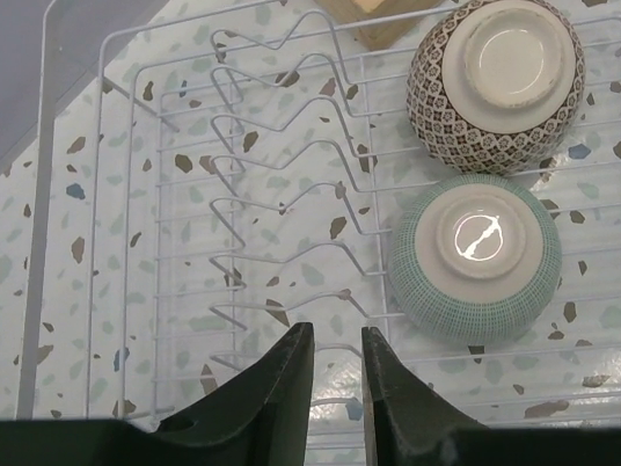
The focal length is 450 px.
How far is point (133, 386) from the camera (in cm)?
34.9
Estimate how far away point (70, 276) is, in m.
0.377
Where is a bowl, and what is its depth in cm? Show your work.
Location: (497, 74)
Opposite edges: (407, 84), (584, 84)
Size in pixels = 584 - 407 = 177 px
Real size ~ 10.7 cm
Depth = focal length * real size / size in pixels = 450 * 10.7 / 177 = 27.2 cm
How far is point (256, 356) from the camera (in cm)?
33.8
